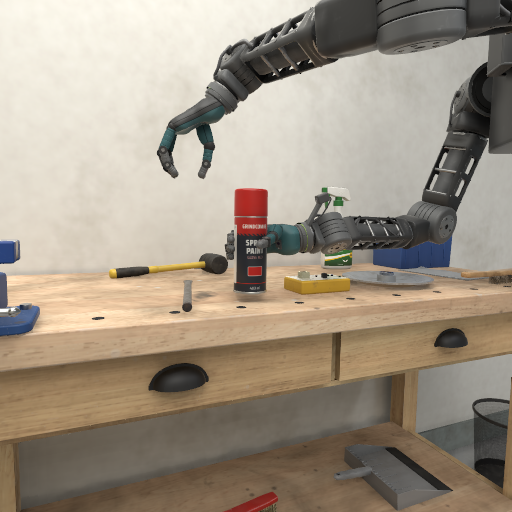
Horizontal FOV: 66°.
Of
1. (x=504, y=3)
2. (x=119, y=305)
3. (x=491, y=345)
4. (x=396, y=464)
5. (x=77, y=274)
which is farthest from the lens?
(x=396, y=464)

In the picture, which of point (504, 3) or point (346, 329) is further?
point (346, 329)

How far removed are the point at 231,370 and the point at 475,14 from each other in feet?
2.043

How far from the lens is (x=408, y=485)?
46.63 inches

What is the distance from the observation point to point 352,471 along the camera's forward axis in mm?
1161

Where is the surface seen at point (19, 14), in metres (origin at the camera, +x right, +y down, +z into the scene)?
(-0.613, -0.626, 1.021)

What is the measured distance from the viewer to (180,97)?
3.939ft

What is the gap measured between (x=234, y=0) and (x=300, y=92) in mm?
348

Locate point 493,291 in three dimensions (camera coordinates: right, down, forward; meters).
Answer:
(0.555, 0.083, 0.920)

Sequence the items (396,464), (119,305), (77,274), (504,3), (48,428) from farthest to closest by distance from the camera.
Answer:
(396,464) > (77,274) > (119,305) > (48,428) > (504,3)

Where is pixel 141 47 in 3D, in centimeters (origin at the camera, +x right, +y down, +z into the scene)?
(-33.3, -60.6, 114.5)

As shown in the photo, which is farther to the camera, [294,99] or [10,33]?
[294,99]

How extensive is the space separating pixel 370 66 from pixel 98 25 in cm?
94.0

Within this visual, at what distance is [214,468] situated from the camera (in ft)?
4.125

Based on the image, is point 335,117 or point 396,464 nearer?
point 396,464

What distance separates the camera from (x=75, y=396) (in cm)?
61.4

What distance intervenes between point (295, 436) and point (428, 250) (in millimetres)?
836

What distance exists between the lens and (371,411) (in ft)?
5.291

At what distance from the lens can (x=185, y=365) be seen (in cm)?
67.8

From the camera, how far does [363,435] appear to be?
4.808ft

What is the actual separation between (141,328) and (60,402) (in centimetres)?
17.5

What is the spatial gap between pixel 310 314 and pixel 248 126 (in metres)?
0.802

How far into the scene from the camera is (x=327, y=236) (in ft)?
2.701
